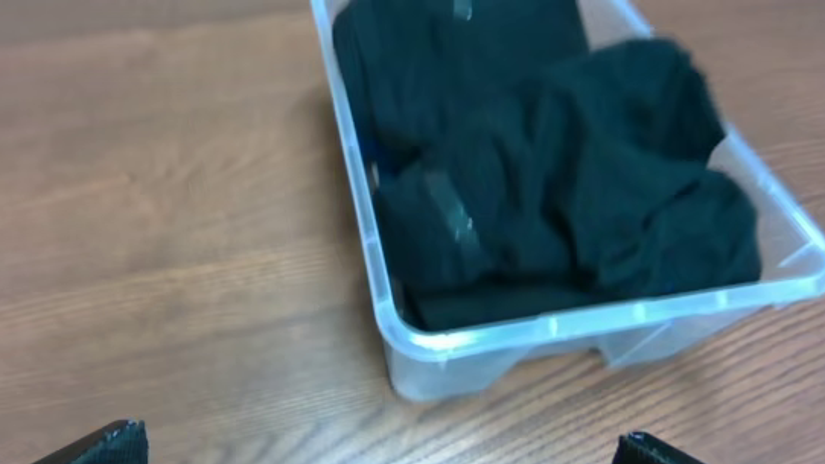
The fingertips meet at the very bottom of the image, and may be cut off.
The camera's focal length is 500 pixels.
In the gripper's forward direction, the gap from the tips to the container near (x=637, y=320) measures 15.3 centimeters.
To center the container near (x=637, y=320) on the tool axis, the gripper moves 13.4 centimeters to the right and 6.4 centimeters down.
